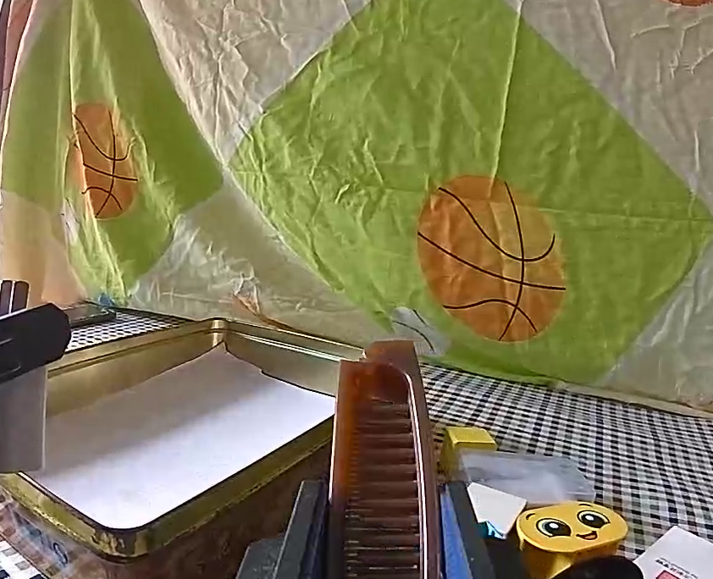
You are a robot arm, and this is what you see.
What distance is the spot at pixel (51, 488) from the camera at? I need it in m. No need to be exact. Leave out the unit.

0.23

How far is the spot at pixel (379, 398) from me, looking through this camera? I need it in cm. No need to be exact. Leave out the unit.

13

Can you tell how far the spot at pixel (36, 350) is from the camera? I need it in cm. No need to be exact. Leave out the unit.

14

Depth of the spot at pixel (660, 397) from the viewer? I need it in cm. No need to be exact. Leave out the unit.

47

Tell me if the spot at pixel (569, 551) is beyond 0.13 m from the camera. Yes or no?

Yes.

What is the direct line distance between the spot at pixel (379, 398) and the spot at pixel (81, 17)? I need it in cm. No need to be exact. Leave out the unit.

78

